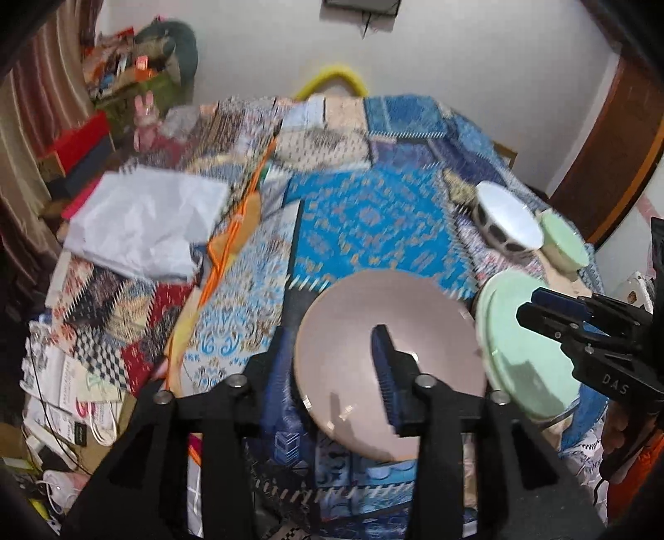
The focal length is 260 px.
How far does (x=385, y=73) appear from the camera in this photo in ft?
3.873

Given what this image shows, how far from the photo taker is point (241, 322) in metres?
0.240

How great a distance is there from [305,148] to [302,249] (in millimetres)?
377

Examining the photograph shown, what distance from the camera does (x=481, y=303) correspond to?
239mm

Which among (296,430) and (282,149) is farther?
(282,149)

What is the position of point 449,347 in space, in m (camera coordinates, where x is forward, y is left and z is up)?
(0.198, -0.101, -0.068)

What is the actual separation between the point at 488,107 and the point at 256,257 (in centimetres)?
188.0

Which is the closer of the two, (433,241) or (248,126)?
(433,241)

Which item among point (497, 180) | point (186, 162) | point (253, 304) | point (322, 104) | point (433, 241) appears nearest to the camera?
point (253, 304)

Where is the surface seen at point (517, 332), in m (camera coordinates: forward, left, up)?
(0.233, -0.214, -0.074)

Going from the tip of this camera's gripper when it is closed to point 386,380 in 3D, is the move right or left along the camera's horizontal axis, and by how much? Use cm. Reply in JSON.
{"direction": "right", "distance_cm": 2.0}

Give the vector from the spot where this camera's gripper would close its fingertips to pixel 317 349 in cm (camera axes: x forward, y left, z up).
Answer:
(4.5, 1.1, -2.3)

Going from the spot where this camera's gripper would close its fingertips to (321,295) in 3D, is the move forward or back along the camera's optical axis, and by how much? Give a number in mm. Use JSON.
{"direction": "forward", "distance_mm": 69}

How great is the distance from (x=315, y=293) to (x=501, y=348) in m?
0.204

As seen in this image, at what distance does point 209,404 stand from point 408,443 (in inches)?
5.46

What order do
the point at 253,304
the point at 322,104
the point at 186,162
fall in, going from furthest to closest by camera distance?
the point at 322,104 > the point at 186,162 > the point at 253,304

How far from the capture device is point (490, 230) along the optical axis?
320mm

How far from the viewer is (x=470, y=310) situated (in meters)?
0.262

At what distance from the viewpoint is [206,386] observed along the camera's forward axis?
20.2cm

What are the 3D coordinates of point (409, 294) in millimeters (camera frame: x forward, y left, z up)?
(219, -68, -22)

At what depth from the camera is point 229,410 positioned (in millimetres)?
62

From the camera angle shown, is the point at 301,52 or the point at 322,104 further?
the point at 301,52

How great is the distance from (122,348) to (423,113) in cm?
100.0

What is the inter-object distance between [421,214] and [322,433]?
317 millimetres

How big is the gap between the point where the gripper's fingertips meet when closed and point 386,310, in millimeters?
93

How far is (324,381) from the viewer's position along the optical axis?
0.536 ft

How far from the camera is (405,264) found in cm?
30.0
